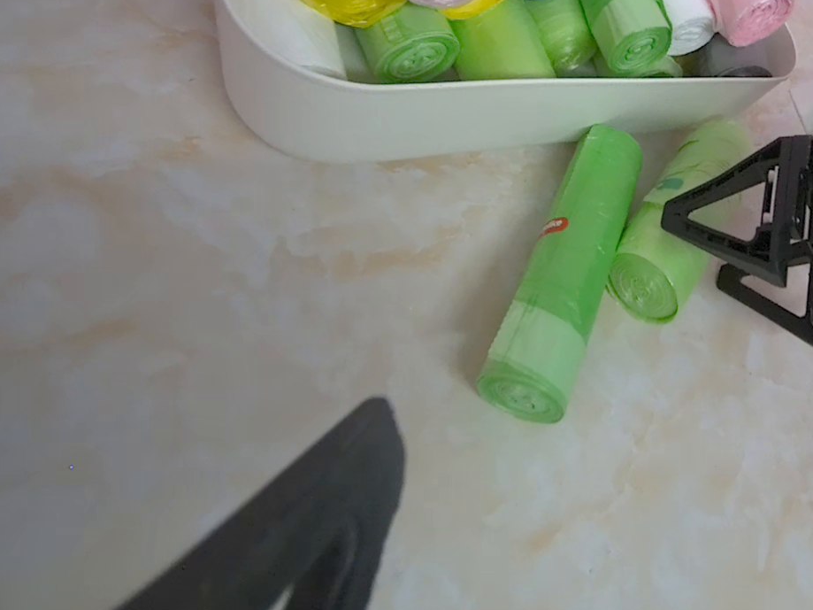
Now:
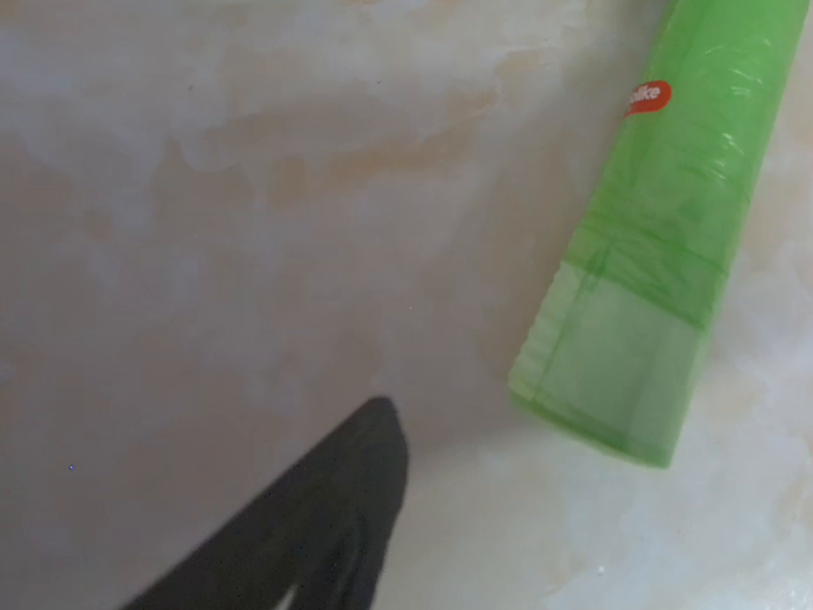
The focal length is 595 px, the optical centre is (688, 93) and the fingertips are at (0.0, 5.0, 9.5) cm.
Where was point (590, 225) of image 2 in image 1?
[526, 284]
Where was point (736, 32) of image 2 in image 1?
[602, 195]
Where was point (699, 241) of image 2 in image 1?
[585, 294]
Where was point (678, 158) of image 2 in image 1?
[573, 253]
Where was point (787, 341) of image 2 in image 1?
[622, 378]
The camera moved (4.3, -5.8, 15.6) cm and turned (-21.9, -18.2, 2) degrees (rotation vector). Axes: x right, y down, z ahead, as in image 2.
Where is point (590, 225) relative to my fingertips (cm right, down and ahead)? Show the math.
Same point in image 1: (526, 284)
Lens distortion: small, but non-square pixels can throw off triangulation
Estimated depth ≈ 14.1 cm
Right of the camera ≈ -2.3 cm
Down from the camera ≈ 2.9 cm
Offset = (right, down, depth) − fingertips = (-2.3, 2.9, 14.1) − (0.0, 5.0, 9.5) = (-2.3, -2.1, 4.6) cm
Would closing now pinch that exact spot? no
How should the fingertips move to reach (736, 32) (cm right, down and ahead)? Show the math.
Same point in image 1: (602, 195)
Lens distortion: small, but non-square pixels can throw off triangulation
Estimated depth ≈ 16.2 cm
Right of the camera = (x − centre x) × depth / focal length = (736 − 688) × 16.2 / 595 = 1.3 cm
Down from the camera = (y − centre y) × depth / focal length = (32 − 93) × 16.2 / 595 = -1.7 cm
Offset = (right, down, depth) − fingertips = (1.3, -1.7, 16.2) − (0.0, 5.0, 9.5) = (1.3, -6.7, 6.7) cm
Would closing now pinch that exact spot? no
